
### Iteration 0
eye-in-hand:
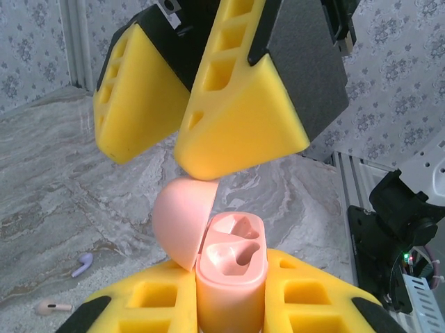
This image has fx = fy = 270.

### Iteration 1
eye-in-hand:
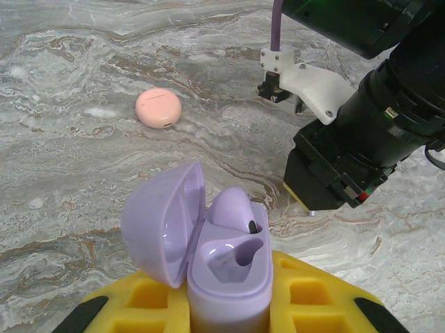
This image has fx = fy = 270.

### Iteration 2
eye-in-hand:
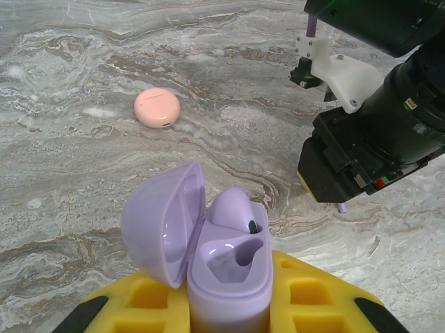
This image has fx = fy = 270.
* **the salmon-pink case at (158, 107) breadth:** 4.8 cm

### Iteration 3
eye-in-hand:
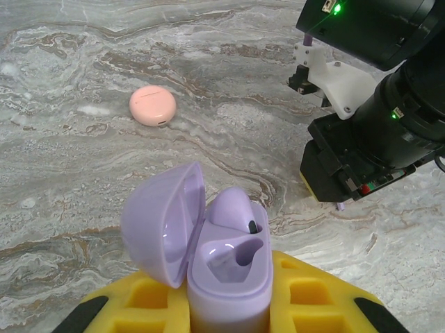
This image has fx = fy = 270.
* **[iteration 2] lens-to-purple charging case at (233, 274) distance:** 6.8 cm
